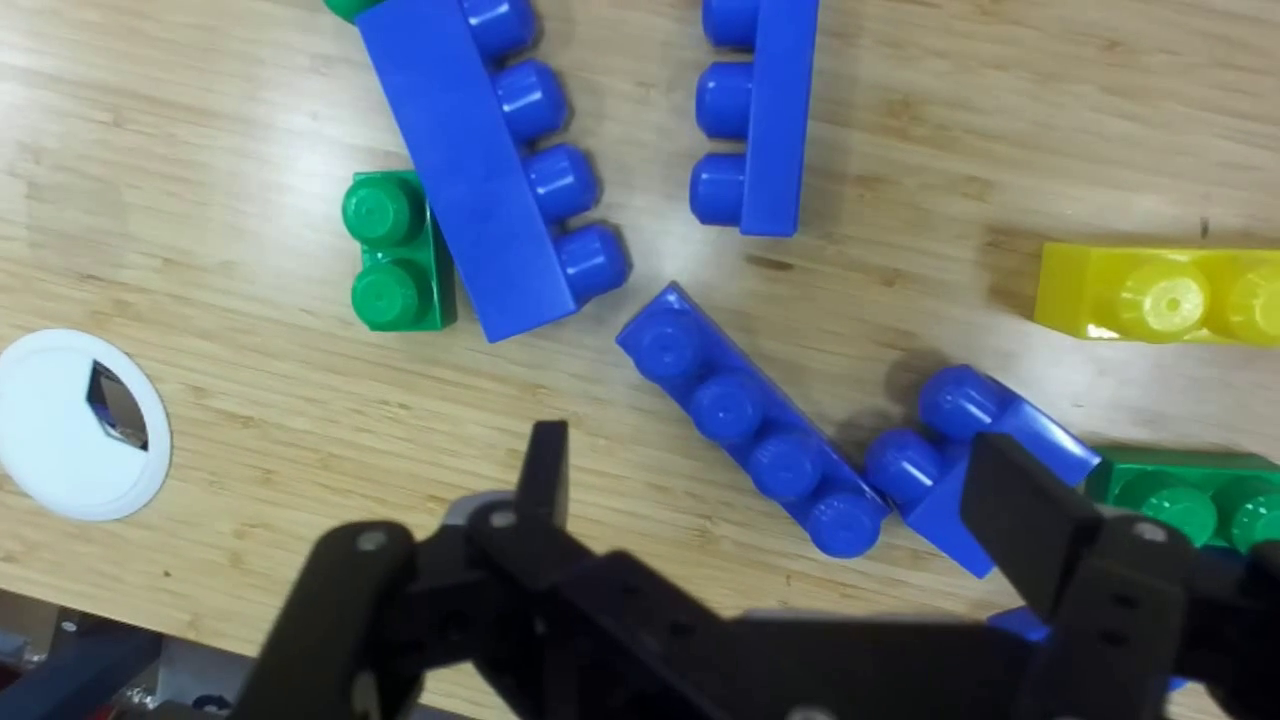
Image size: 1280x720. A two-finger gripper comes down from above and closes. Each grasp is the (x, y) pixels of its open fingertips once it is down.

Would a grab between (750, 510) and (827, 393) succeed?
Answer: Yes

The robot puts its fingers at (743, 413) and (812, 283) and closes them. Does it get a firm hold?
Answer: No

